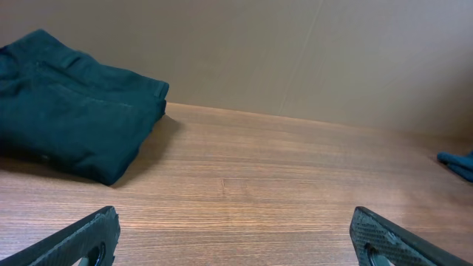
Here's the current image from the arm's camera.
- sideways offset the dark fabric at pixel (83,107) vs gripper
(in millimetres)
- Around 230 millimetres to the left.
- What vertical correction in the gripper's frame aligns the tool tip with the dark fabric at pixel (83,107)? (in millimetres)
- Go 50 millimetres down.
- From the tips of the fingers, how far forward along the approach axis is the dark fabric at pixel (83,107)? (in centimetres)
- Looks like 26.5 centimetres.
